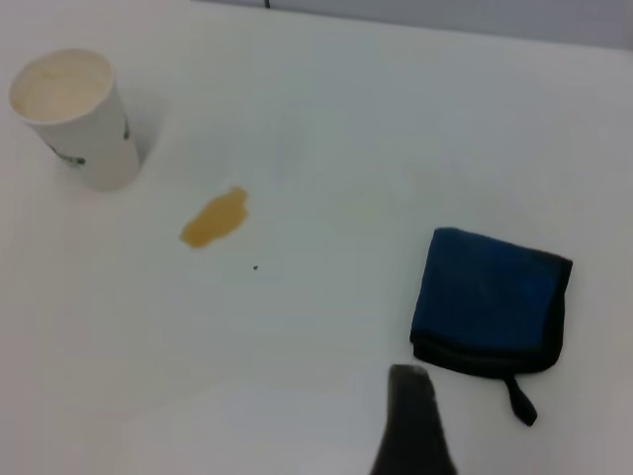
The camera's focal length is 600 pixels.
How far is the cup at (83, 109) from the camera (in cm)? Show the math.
True size ≈ 12.7 cm
Edge pixels: (34, 60), (139, 165)
Size in pixels = sqrt((139 - 34)^2 + (165 - 60)^2) = 148 px
Distance = focal length * true size / size in pixels = 600 * 12.7 / 148 = 51.5 cm
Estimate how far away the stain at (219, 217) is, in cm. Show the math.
True size ≈ 7.5 cm
Edge pixels: (191, 246), (245, 192)
Size in pixels = sqrt((245 - 191)^2 + (246 - 192)^2) = 76 px
Distance = focal length * true size / size in pixels = 600 * 7.5 / 76 = 59.2 cm
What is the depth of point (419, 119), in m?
0.613
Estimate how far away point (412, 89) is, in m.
0.634
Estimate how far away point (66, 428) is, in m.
0.469
